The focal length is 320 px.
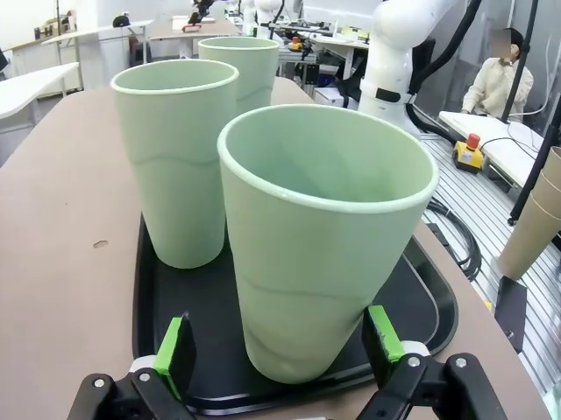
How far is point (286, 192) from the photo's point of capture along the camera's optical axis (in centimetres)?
9.3

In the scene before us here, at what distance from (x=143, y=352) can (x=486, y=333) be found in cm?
28.2

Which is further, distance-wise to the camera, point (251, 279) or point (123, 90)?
point (123, 90)

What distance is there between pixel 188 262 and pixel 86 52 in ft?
12.376

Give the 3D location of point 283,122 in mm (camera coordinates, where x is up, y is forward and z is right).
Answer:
(44, 147, 2)

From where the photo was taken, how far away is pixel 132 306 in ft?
0.697

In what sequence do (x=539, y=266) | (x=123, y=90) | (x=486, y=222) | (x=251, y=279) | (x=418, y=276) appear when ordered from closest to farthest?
1. (x=251, y=279)
2. (x=123, y=90)
3. (x=418, y=276)
4. (x=539, y=266)
5. (x=486, y=222)

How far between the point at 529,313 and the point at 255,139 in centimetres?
56.6

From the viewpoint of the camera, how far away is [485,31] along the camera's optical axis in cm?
239.1

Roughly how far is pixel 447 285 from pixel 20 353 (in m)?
0.370

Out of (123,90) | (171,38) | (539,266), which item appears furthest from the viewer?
(171,38)

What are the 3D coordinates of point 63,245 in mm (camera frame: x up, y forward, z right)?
(-32, 271, -218)

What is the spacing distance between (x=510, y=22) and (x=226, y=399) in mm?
3457

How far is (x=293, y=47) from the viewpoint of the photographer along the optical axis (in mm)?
1939

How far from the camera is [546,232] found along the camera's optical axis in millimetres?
391

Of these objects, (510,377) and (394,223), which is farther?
(510,377)

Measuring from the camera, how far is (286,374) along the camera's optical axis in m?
0.180

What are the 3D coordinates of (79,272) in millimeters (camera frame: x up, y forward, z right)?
(-54, 249, -182)

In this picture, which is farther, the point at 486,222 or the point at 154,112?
the point at 486,222

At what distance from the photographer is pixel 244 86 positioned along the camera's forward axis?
11.43 inches

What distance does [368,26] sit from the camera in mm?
1903

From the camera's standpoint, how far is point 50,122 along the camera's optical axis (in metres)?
0.504

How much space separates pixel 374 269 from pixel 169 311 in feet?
0.580
